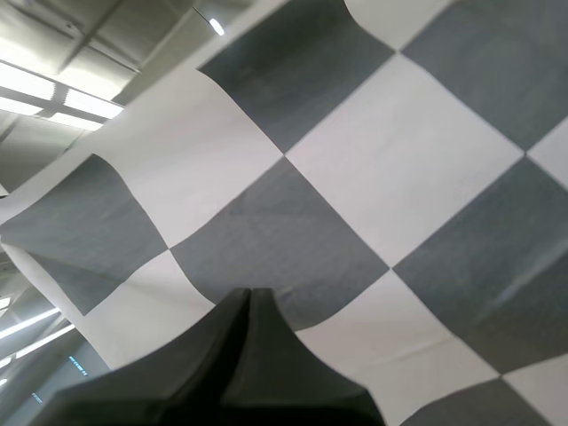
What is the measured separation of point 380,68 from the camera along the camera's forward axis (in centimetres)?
35.4

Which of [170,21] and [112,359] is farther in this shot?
[170,21]

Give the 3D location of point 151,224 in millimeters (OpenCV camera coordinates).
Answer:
(-152, 14, 376)

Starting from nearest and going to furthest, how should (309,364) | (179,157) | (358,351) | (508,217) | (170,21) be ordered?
(309,364), (508,217), (358,351), (179,157), (170,21)

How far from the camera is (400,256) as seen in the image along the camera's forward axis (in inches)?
12.88

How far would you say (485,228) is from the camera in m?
0.309

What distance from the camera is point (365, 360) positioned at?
0.347 metres

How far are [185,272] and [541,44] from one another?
1.342 feet

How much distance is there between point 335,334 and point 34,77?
1744 millimetres

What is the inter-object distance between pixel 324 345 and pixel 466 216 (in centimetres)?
18.7

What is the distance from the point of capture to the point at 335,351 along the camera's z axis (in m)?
0.352

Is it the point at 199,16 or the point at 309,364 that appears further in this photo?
the point at 199,16

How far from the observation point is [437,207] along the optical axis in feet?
1.057

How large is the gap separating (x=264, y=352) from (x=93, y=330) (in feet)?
1.374

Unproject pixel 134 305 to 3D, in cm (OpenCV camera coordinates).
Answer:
(-18.2, 10.9, 40.1)

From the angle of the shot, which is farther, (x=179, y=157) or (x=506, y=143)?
(x=179, y=157)

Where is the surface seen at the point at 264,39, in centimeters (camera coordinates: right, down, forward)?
(-2.7, -18.4, 36.5)

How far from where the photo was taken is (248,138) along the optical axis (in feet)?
1.251

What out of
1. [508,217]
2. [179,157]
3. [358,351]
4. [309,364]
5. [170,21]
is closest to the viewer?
[309,364]

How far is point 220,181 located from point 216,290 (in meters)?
0.118

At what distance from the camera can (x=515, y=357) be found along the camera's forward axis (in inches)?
12.44

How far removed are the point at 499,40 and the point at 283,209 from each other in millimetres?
261

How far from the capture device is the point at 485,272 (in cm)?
30.7
